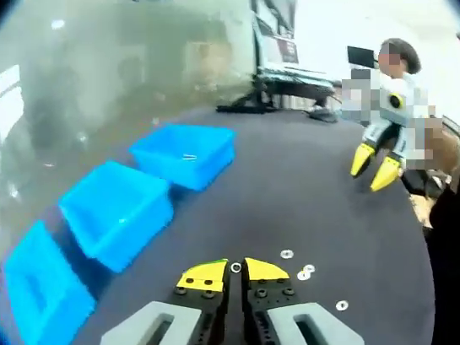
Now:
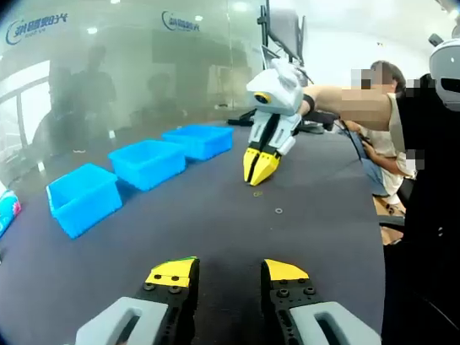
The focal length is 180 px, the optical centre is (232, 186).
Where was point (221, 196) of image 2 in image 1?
hidden
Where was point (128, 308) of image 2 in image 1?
on the gripper
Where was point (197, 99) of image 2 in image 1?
[176, 84]
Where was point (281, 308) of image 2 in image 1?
on the gripper
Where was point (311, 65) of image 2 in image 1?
[303, 38]
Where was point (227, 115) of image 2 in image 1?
[210, 98]
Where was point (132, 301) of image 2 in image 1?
on the gripper
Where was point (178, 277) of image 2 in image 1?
on the gripper
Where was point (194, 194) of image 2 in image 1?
hidden
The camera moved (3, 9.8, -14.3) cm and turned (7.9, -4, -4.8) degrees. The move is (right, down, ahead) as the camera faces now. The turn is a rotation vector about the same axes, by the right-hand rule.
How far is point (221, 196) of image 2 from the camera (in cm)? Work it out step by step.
Same point in image 1: hidden, so can't triangulate
Depth by eye ~ 26.6 cm
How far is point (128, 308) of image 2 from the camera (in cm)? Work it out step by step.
Same point in image 1: it moves with the camera, so can't triangulate
Depth by eye ~ 4.9 cm
